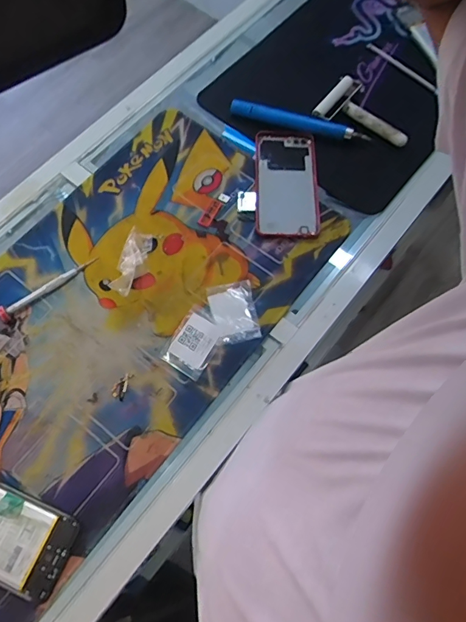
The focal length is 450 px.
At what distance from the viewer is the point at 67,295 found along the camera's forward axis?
19.62 inches

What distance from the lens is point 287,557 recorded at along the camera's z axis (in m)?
0.245

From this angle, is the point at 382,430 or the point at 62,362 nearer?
the point at 382,430

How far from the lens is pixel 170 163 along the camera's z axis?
0.571m

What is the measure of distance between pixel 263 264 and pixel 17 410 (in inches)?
11.91

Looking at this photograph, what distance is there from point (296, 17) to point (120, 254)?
18.11 inches

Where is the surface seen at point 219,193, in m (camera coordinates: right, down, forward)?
(-0.017, -0.145, 0.553)

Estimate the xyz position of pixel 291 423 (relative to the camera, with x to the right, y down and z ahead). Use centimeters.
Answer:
(4.4, 8.4, 33.3)

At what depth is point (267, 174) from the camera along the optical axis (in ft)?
1.883

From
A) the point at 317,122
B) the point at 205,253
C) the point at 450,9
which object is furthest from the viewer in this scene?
the point at 317,122

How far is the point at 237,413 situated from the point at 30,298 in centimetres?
26.0

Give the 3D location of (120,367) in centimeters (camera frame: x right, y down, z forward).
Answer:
(-11.9, 5.9, 47.2)

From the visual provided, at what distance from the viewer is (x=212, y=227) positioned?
0.533 metres

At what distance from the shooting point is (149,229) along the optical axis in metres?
0.533

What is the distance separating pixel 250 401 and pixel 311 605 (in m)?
0.249

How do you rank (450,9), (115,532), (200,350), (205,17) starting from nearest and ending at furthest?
(450,9)
(115,532)
(200,350)
(205,17)

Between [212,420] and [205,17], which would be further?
[205,17]

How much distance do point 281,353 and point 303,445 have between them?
0.631 ft

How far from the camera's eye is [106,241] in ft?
1.737

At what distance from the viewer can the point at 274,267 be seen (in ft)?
1.692

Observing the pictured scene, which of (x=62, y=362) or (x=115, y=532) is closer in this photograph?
(x=115, y=532)

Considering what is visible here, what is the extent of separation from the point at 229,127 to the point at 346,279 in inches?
10.07

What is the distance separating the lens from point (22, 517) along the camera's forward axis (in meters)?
0.409
